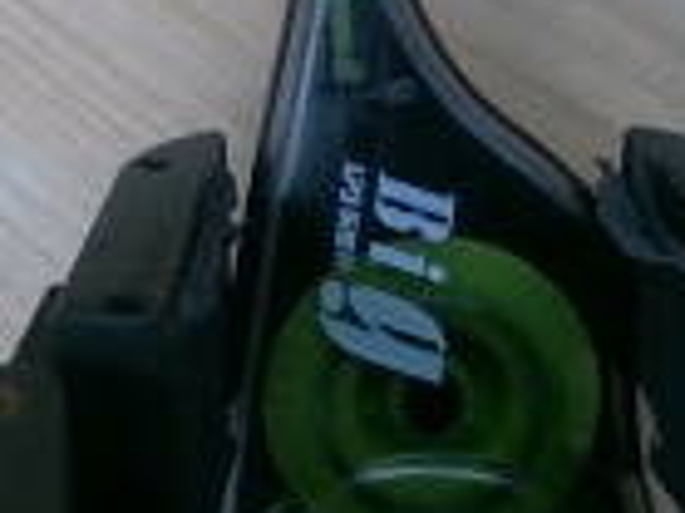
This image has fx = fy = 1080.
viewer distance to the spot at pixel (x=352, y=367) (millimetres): 86
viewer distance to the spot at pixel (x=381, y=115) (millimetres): 85
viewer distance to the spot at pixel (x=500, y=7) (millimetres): 120
